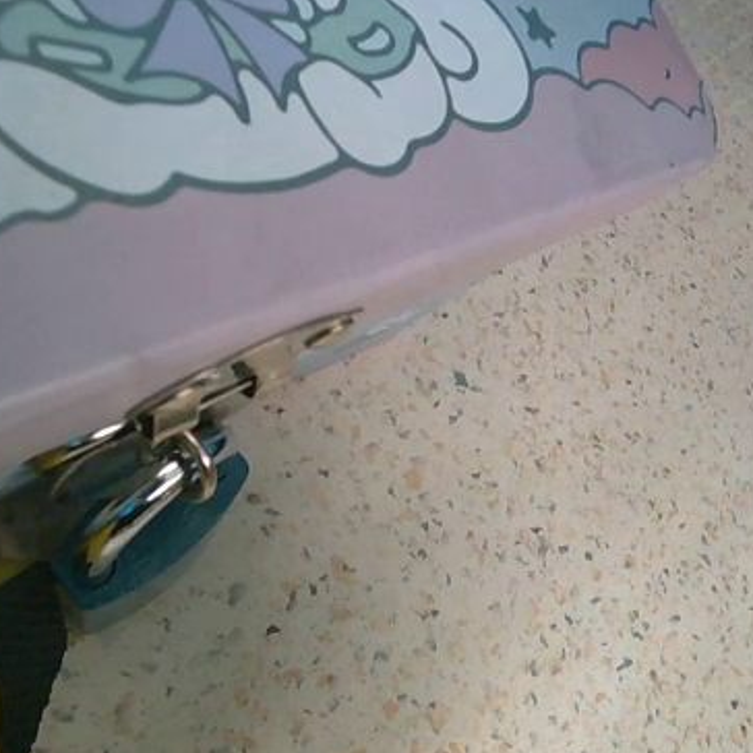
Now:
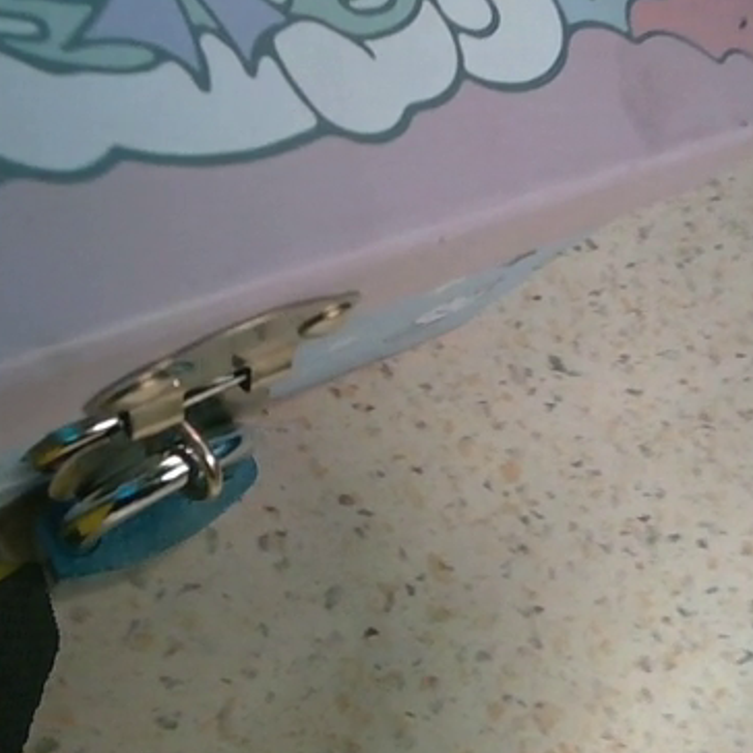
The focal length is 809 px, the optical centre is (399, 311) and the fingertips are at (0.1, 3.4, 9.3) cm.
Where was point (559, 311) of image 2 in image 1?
[464, 329]
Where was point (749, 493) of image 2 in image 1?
[632, 510]
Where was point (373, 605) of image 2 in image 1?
[275, 603]
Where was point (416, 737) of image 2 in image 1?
[312, 734]
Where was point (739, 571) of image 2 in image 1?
[621, 584]
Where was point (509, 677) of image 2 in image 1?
[404, 677]
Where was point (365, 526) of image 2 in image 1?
[271, 525]
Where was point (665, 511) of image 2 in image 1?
[555, 524]
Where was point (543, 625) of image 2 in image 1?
[438, 628]
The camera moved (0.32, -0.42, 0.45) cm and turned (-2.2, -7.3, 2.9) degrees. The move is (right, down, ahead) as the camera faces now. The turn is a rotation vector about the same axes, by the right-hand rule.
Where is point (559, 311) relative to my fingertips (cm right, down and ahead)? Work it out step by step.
In image 1: (464, 329)
Lens distortion: small
Corrected for the turn = (464, 329) rotated by (2.2, 7.3, -2.9) degrees = (569, 292)
Disparity in y = 292 - 311 = -19 px
Pixels from centre = 292 - 311 = -19 px
Depth = (focal length * move down - pixels from centre * move ahead) / disparity = (809 * (-0.42) - (-19) * 0.45) / (-19) = (-339.78 - (-8.55)) / (-19) = -331.23 / (-19) = 17.4 cm
Right of the camera = (x - centre x) * depth / focal length = (559 - 399) * 17.4 / 809 = 3.4 cm
Down from the camera = (y - centre y) * depth / focal length = (311 - 311) * 17.4 / 809 = 0.0 cm
Offset = (right, down, depth) - fingertips = (3.4, 0.0, 17.4) - (0.1, 3.4, 9.3) = (3.3, -3.4, 8.1) cm
Between the fingers? no
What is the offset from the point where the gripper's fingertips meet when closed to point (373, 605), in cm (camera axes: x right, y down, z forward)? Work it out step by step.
In image 1: (275, 603)
Lens distortion: small
Corrected for the turn = (275, 603) rotated by (2.2, 7.3, -2.9) degrees = (394, 569)
Disparity in y = 569 - 605 = -36 px
Pixels from centre = 569 - 311 = 258 px
Depth = (focal length * move down - pixels from centre * move ahead) / disparity = (809 * (-0.42) - 258 * 0.45) / (-36) = (-339.78 - 116.1) / (-36) = -455.88 / (-36) = 12.7 cm
Right of the camera = (x - centre x) * depth / focal length = (373 - 399) * 12.7 / 809 = -0.4 cm
Down from the camera = (y - centre y) * depth / focal length = (605 - 311) * 12.7 / 809 = 4.6 cm
Offset = (right, down, depth) - fingertips = (-0.4, 4.6, 12.7) - (0.1, 3.4, 9.3) = (-0.5, 1.2, 3.4) cm
Between the fingers? no
